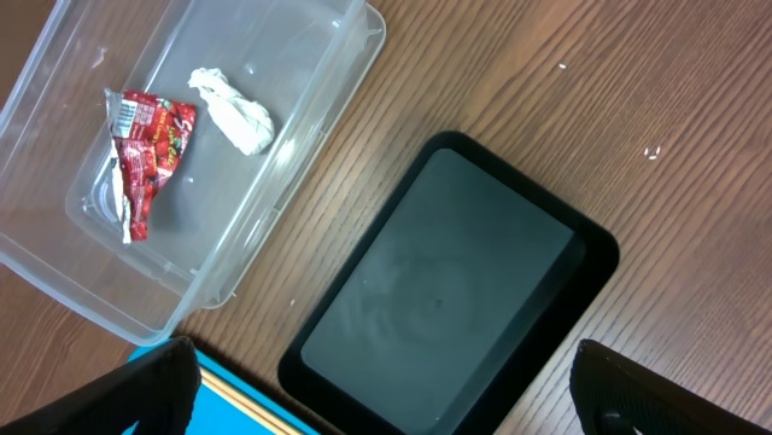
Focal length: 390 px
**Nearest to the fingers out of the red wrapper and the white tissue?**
The white tissue

